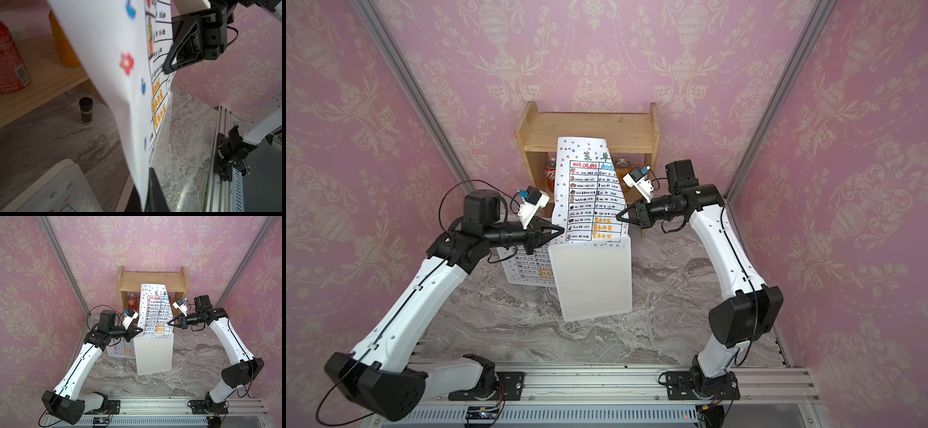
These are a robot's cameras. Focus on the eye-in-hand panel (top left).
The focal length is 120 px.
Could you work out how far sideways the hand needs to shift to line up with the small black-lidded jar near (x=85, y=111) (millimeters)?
Left 199mm.
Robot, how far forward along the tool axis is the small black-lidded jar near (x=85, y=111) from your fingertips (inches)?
11.4in.
